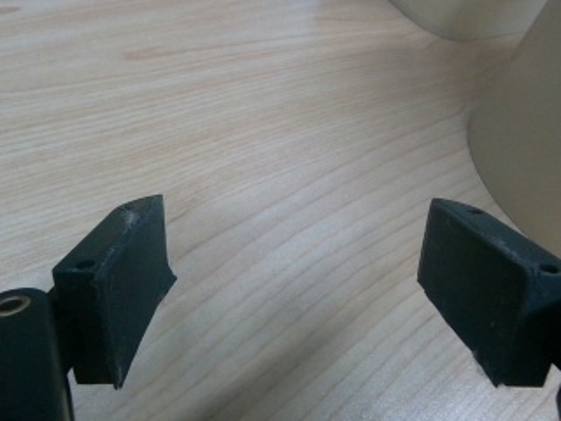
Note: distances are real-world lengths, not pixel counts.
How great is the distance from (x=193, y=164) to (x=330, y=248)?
0.06 meters

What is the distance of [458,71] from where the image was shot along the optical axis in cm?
23.0

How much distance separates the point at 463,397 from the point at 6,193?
167 millimetres

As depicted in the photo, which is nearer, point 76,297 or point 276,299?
point 76,297

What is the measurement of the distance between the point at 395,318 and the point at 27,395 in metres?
0.11

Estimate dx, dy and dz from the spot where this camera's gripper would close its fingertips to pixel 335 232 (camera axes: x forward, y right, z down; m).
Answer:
(0.034, 0.018, 0.001)

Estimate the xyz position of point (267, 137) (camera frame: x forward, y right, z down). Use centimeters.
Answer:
(16.8, -0.6, -3.2)

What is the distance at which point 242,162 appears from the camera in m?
0.16

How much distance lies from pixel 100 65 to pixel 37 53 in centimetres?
2.9

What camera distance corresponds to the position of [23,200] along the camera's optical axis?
0.13 metres

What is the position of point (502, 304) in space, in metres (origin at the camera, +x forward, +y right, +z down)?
(0.073, 0.041, 0.018)

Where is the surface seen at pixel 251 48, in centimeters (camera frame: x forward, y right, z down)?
(20.3, -1.6, -8.7)

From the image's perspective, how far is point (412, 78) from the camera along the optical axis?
0.712ft

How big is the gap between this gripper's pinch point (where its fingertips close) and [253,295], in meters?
0.03

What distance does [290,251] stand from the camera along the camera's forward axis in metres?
0.14

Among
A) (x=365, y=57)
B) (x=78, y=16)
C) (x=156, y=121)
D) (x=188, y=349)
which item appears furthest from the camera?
(x=365, y=57)

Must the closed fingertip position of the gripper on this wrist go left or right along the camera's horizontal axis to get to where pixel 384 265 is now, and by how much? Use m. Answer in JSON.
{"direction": "right", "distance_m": 0.035}

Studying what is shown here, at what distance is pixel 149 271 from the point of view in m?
0.08

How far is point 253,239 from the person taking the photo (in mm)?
139

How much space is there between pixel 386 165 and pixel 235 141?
6.8cm

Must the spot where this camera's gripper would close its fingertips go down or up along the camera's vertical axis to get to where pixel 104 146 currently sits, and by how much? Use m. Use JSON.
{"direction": "up", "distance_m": 0.033}

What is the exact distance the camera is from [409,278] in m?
0.14

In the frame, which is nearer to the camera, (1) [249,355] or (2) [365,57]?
(1) [249,355]

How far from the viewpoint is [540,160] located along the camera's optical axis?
0.15 m

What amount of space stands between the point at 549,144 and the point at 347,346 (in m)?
0.11

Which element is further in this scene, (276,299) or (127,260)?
(276,299)

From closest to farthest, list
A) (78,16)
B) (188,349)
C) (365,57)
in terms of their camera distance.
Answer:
1. (188,349)
2. (78,16)
3. (365,57)
